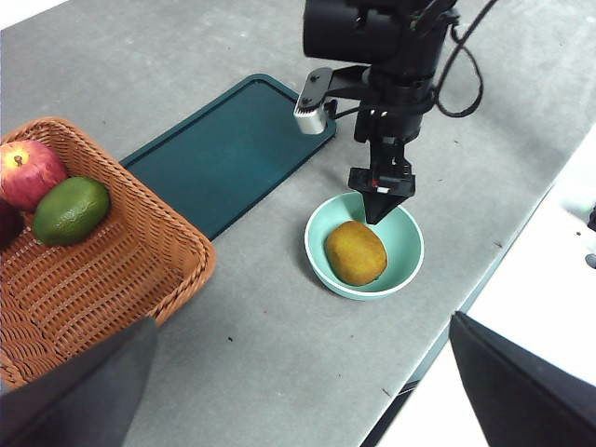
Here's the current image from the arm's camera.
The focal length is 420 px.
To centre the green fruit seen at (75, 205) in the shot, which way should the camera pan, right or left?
Left.

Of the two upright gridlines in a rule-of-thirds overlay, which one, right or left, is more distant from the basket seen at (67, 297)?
Right.

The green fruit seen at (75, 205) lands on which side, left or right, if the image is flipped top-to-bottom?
Left.

